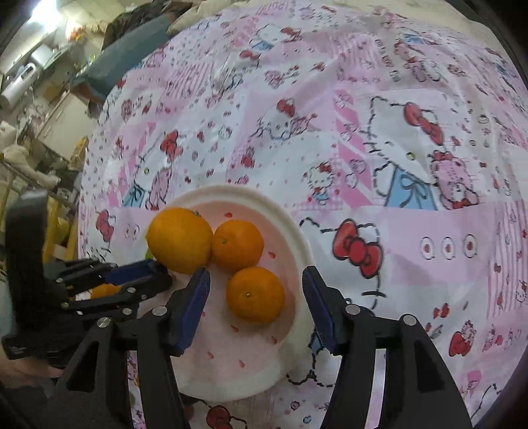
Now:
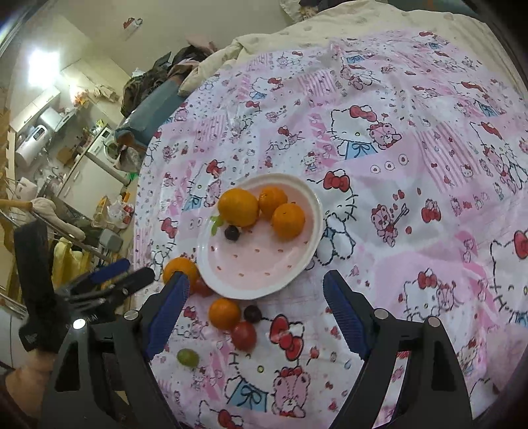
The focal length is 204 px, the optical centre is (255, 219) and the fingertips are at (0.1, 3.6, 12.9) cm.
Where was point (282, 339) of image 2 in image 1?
[220, 426]
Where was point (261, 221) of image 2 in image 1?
[214, 268]
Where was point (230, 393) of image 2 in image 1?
out of view
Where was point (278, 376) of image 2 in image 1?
out of view
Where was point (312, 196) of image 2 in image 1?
[305, 258]
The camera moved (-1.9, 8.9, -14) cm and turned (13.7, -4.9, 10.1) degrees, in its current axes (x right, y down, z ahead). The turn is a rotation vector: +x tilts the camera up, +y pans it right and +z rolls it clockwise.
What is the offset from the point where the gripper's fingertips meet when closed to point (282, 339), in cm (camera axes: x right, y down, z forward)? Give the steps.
In image 1: (220, 426)
Lens distortion: too large to triangulate
Depth ≈ 20.4 cm
Right of the camera ≈ 3.1 cm
Down from the camera ≈ 13.7 cm
From the fingertips = (right, down, depth) − fingertips = (3.1, 13.7, 20.4) − (0.1, 3.6, 12.9) = (3.0, 10.1, 7.5) cm
Would the fingertips close on that exact spot? no
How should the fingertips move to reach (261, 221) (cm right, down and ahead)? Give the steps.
In image 1: (214, 268)
Lens distortion: small
Corrected for the turn = (214, 268) rotated by (-13.7, 4.9, -10.1) degrees = (243, 328)
Shift in y = 328 − 221 = 107 px
Pixels from centre = 328 − 219 = 109 px
Depth = (focal length × move down − pixels from centre × move ahead) ÷ shift = (204 × 8.9 − 109 × (-14)) ÷ 107 = (1815.6 − (-1526)) ÷ 107 = 3341.6 ÷ 107 = 31.2 cm
Right of the camera = (x − centre x) × depth ÷ focal length = (261 − 255) × 31.2 ÷ 204 = 0.9 cm
Down from the camera = (y − centre y) × depth ÷ focal length = (221 − 219) × 31.2 ÷ 204 = 0.3 cm
From the fingertips = (right, down, depth) − fingertips = (0.9, 0.3, 31.2) − (0.1, 3.6, 12.9) = (0.8, -3.3, 18.3) cm
Would the fingertips close on that exact spot? no
